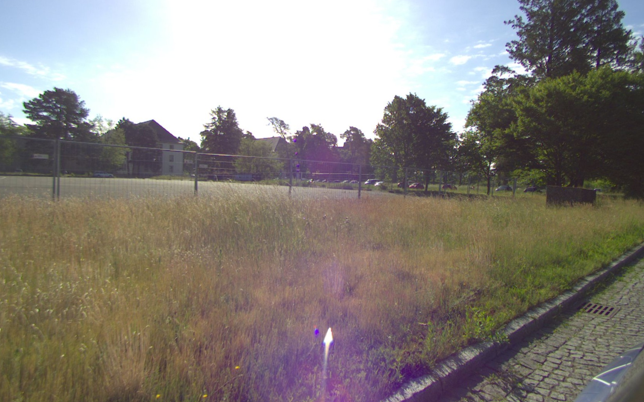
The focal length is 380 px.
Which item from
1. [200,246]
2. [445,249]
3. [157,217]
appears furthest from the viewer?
[445,249]

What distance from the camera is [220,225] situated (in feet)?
20.5

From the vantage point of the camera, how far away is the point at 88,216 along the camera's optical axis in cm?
540

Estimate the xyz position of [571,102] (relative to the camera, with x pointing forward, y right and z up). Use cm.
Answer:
(3273, 2060, 789)

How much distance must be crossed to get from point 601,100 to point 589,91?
1731 mm

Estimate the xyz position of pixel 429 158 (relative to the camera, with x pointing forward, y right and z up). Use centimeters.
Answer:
(4251, 1170, 447)

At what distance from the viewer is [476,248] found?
615 cm

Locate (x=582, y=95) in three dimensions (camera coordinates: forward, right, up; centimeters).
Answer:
(3180, 2088, 822)

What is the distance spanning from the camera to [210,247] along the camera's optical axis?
5611 mm

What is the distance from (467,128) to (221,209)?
1555 inches

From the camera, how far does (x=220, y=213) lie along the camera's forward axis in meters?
6.73

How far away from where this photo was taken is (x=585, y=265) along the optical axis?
7.06m

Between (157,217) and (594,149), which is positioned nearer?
(157,217)

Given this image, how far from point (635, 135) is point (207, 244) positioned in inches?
1343

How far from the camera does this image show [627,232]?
36.9ft

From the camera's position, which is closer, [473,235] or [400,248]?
[473,235]

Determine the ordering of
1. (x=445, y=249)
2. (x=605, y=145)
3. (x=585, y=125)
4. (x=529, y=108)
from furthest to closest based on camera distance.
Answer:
(x=585, y=125)
(x=529, y=108)
(x=605, y=145)
(x=445, y=249)

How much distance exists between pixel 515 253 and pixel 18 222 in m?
7.31

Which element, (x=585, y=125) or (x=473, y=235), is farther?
(x=585, y=125)

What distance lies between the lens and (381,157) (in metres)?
47.8

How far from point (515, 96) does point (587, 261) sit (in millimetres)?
32079

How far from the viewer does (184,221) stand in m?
6.06

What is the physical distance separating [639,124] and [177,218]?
34.7 metres
